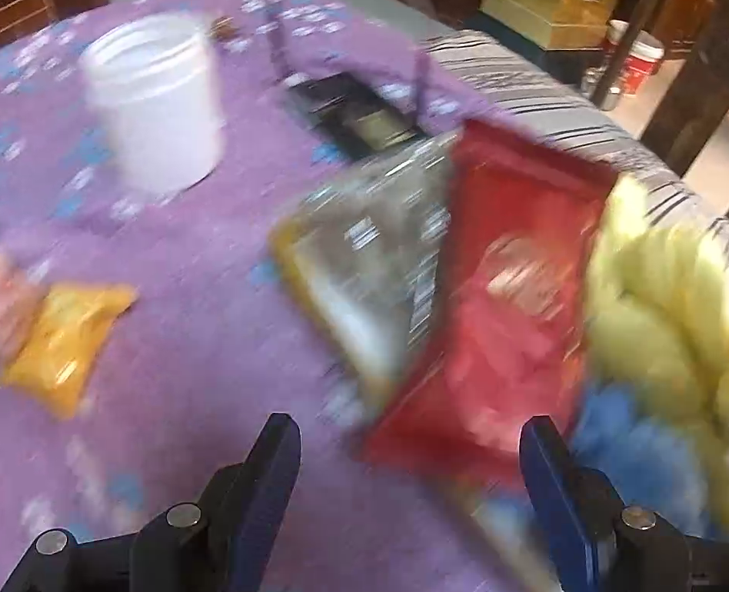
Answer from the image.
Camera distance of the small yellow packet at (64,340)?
20.9 cm
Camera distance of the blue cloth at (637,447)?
14.9 cm
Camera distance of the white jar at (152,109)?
24.7 cm
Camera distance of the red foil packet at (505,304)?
17.8 cm
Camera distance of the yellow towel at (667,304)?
18.8 cm
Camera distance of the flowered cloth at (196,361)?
23.5 cm
